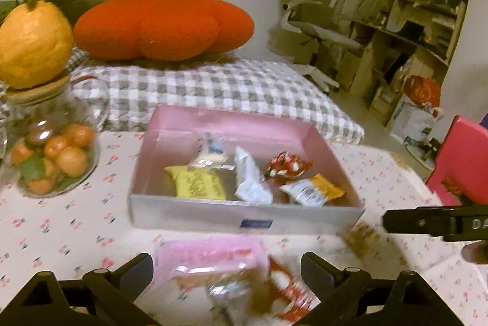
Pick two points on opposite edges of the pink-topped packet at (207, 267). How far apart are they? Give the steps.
Real size: about 4.2 cm
Endpoints: (205, 239), (209, 286)
Size in pixels = sqrt((209 - 205)^2 + (286 - 239)^2) = 47 px
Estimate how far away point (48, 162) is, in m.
0.246
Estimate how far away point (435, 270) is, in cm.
27.1
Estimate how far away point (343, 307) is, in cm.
6.9
